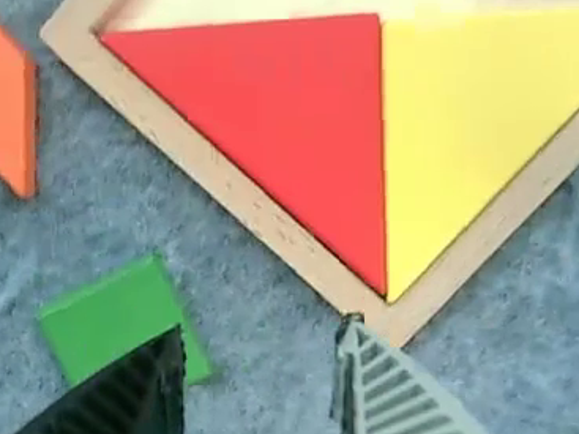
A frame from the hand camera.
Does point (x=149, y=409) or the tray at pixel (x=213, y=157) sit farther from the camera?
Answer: tray at pixel (x=213, y=157)
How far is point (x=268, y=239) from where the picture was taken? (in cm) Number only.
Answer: 18.3
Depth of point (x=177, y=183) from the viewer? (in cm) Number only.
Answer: 18.8
